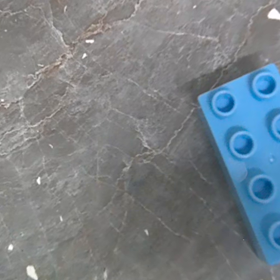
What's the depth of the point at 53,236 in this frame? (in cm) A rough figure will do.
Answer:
17
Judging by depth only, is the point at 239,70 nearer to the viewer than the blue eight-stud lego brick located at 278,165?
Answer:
No.
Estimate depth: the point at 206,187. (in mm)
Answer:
161
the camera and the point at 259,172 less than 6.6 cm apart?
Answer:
No.
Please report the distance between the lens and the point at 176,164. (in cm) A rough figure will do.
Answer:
16
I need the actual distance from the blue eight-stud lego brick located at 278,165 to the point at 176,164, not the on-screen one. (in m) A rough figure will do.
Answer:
0.04
